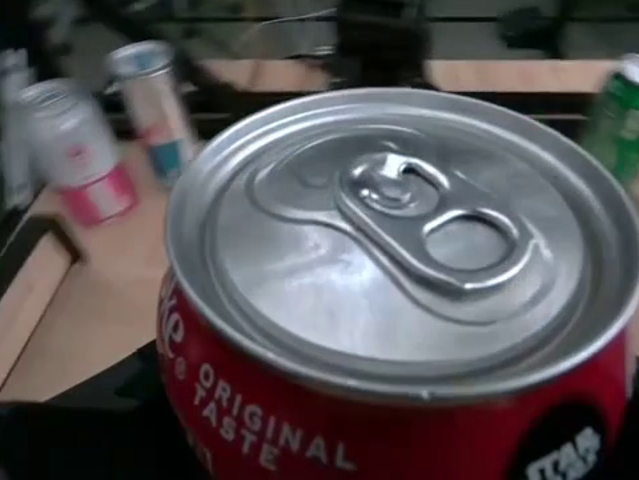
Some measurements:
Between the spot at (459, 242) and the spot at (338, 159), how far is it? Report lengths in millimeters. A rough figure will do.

27

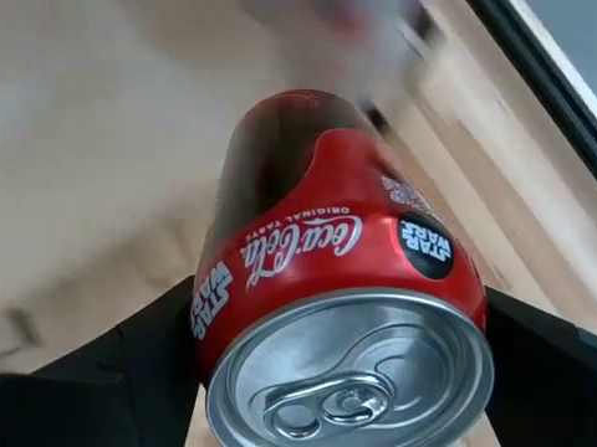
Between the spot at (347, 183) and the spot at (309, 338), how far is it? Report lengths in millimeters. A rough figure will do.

30

